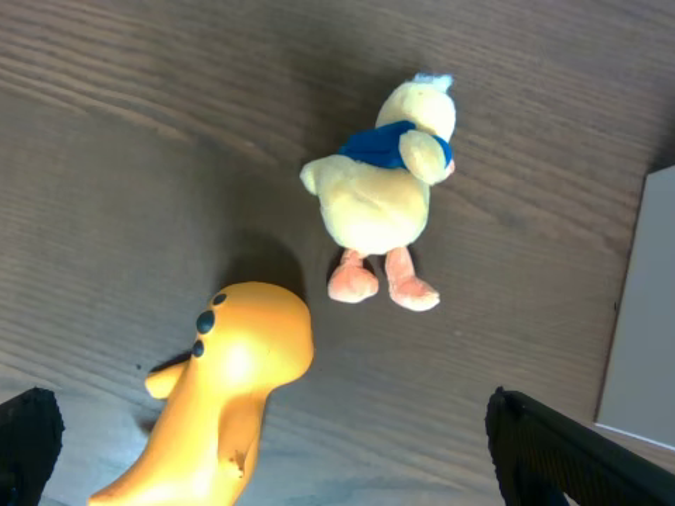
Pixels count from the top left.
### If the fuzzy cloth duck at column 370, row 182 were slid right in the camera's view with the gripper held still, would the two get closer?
no

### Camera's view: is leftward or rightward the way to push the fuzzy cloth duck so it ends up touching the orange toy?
leftward

